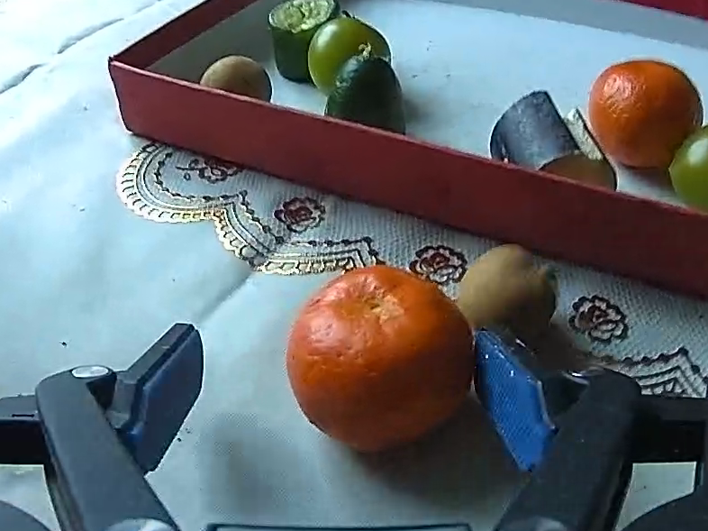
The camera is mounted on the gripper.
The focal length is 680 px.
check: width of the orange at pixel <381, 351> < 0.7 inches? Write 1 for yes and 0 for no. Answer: 0
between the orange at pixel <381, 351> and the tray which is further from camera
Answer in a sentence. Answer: That's the tray.
